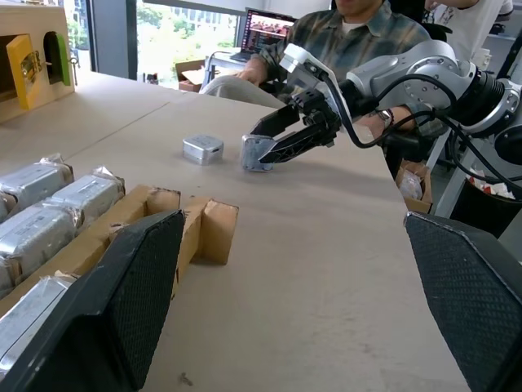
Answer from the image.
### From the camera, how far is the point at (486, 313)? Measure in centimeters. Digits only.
6.6

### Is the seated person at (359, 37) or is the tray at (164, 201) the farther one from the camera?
seated person

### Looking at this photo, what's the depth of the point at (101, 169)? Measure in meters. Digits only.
0.252

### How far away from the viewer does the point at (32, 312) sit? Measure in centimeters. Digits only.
13.9

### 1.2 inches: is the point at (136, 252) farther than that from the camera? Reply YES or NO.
YES

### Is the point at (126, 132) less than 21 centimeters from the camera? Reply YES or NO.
NO

